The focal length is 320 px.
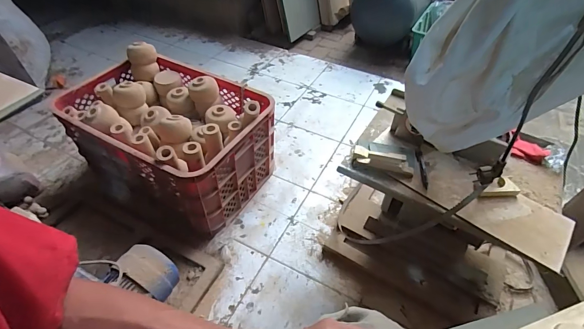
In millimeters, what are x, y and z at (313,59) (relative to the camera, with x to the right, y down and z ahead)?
(120, -598, 1853)

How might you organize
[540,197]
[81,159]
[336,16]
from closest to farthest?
1. [540,197]
2. [81,159]
3. [336,16]

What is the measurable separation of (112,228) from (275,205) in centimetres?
54.2

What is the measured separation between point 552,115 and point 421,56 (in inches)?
56.17

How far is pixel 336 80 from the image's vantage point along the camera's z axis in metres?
1.703

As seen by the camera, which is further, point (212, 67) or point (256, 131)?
point (212, 67)

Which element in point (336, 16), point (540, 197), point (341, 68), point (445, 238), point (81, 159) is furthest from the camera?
point (336, 16)

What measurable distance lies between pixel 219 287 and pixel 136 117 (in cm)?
61.3

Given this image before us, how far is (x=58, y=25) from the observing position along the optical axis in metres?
2.055

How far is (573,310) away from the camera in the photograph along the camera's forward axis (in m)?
0.383

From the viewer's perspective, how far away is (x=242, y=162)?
1004mm

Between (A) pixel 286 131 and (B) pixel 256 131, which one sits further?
(A) pixel 286 131

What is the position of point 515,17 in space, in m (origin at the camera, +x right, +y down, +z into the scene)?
(0.337, -0.222, 0.488)

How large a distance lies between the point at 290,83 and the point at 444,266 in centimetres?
114.8

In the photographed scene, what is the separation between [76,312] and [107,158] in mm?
807

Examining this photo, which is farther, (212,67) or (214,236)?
(212,67)

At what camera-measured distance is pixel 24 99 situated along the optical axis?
73.2 centimetres

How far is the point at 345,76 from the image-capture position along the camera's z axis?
1.741 meters

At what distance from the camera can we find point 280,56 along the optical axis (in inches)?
73.75

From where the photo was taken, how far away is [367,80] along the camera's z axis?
67.67 inches

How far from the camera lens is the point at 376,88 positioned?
5.388 ft

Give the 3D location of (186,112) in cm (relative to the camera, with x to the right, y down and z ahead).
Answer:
(-37.3, -18.2, 114.4)

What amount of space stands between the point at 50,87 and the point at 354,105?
151.0 cm
